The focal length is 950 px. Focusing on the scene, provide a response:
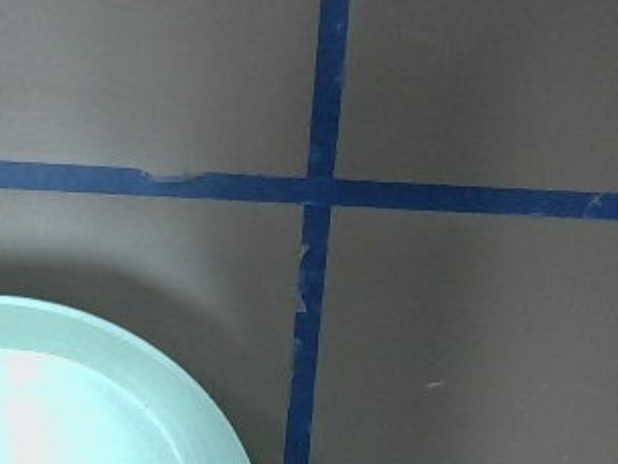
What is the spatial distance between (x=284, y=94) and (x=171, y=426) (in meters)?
0.129

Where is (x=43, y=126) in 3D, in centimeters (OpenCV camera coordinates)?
(-9.3, -3.7, 32.9)

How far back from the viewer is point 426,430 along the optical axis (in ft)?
1.204

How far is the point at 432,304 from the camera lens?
35.4 cm

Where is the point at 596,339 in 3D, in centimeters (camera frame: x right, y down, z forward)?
(10.8, 4.1, 36.1)

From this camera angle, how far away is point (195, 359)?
1.162 ft

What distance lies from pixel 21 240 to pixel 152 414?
81 millimetres

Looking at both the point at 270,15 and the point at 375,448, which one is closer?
the point at 270,15

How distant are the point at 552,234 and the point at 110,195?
16.0 centimetres

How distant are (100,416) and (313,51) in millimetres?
155

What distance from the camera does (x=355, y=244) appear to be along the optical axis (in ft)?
1.136

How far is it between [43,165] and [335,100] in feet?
0.344

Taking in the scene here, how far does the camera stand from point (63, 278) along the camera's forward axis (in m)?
0.343

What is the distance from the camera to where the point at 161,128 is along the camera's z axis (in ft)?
1.088

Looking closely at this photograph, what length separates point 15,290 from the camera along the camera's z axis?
0.343 meters

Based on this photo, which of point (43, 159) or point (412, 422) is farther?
point (412, 422)

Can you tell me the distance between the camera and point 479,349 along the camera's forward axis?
14.16 inches

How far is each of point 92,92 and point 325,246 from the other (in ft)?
0.323

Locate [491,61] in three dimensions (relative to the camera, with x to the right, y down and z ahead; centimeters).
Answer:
(6.2, -5.8, 33.3)

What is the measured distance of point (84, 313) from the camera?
32.3 centimetres
